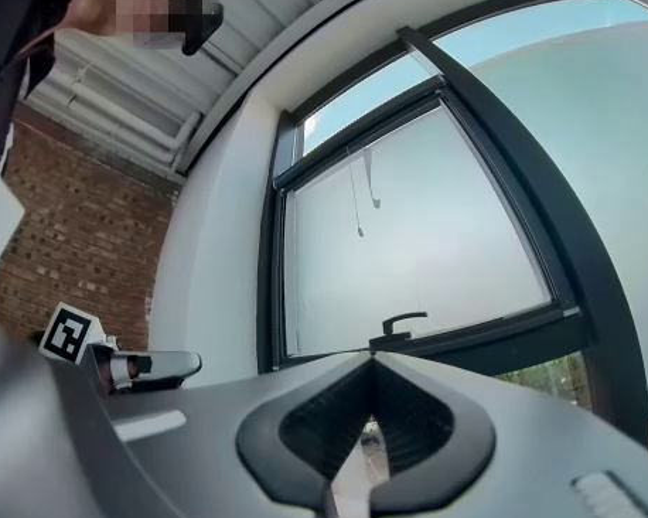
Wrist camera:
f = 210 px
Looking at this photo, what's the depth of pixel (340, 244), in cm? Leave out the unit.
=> 72
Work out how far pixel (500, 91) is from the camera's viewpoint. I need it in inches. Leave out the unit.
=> 16
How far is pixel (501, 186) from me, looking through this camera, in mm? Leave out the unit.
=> 351
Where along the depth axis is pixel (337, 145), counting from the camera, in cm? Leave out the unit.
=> 75
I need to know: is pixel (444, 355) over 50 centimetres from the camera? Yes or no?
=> no
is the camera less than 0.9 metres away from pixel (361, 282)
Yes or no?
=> yes
